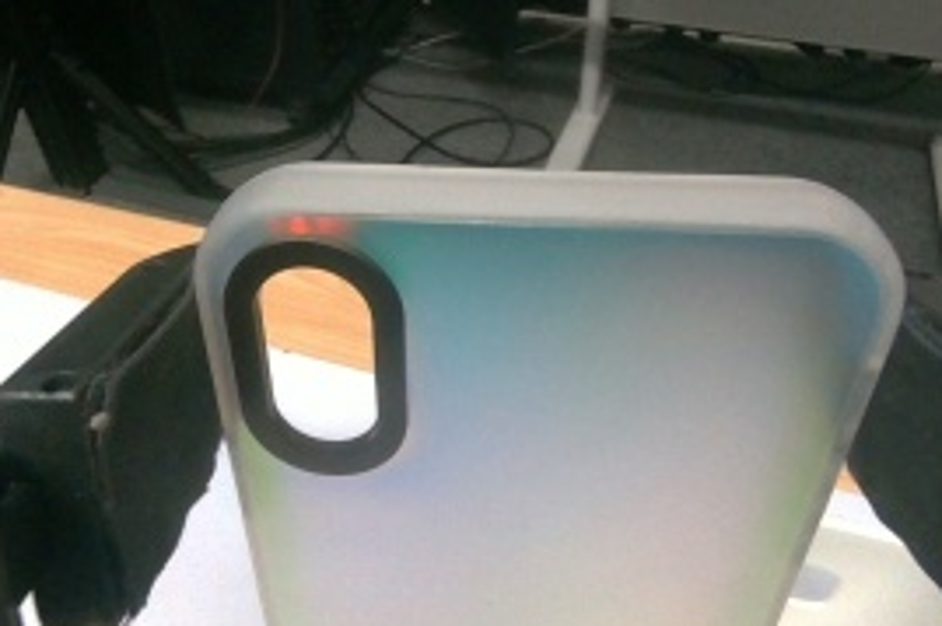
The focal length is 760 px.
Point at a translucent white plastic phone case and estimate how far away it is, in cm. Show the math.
Position in the image: (562, 442)
Endpoints: (222, 416), (859, 416)
Size in pixels = 859 - 222 = 637 px
Physical size: about 6.4 cm
Depth = focal length * physical size / size in pixels = 760 * 6.4 / 637 = 7.6 cm
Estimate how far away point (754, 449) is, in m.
0.08
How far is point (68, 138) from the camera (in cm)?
150.1
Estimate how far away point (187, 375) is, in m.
0.08
